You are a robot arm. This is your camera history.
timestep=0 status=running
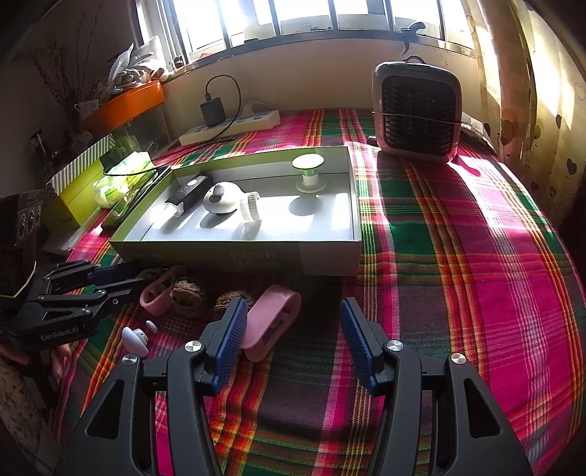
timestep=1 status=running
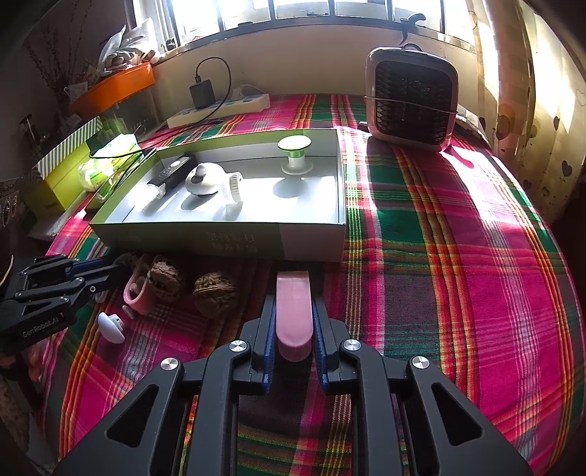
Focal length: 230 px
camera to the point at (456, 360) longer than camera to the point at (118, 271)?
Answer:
no
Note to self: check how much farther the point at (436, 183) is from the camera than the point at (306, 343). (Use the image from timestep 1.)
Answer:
about 10.3 cm
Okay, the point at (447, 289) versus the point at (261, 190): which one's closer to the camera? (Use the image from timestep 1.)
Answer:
the point at (447, 289)
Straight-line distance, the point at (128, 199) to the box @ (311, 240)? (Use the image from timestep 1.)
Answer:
about 23.0 cm
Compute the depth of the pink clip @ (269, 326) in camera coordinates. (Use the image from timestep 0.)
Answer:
about 11.9 cm
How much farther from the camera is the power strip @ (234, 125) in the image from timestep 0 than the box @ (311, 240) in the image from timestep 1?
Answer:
30.0 cm
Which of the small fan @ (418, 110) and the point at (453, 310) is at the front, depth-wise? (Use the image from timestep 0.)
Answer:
the point at (453, 310)
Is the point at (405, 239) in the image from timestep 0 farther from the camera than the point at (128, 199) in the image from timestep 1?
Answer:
no
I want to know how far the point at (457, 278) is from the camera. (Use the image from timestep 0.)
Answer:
about 13.5 cm
